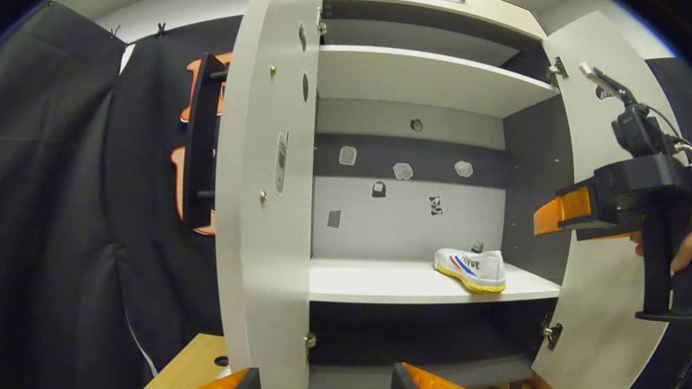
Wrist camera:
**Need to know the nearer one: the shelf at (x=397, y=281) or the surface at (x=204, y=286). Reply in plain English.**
In this photo, of the shelf at (x=397, y=281) and the surface at (x=204, y=286), the one closer to the camera is the shelf at (x=397, y=281).

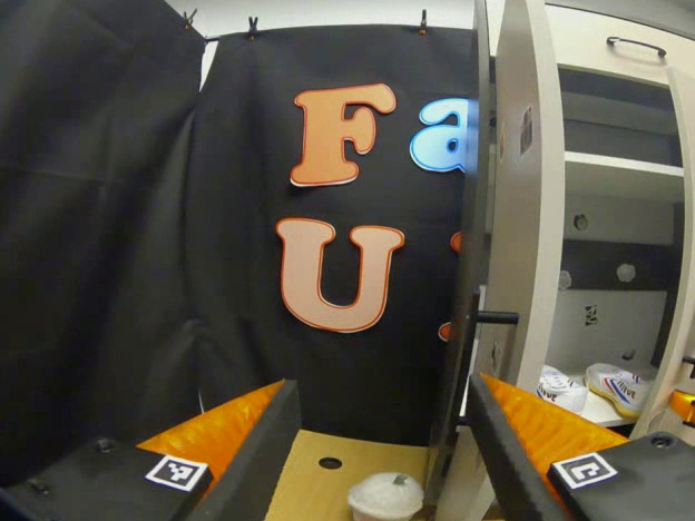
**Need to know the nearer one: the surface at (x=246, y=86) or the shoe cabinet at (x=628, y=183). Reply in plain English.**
In this photo, of the surface at (x=246, y=86) and the shoe cabinet at (x=628, y=183), the one closer to the camera is the shoe cabinet at (x=628, y=183).

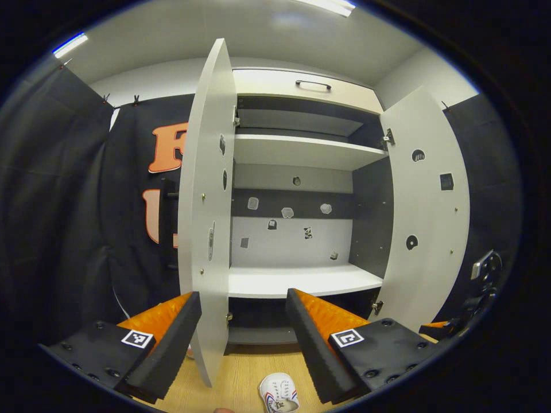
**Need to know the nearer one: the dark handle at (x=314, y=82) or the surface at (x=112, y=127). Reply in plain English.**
In this photo, of the dark handle at (x=314, y=82) and the surface at (x=112, y=127), the one closer to the camera is the dark handle at (x=314, y=82).

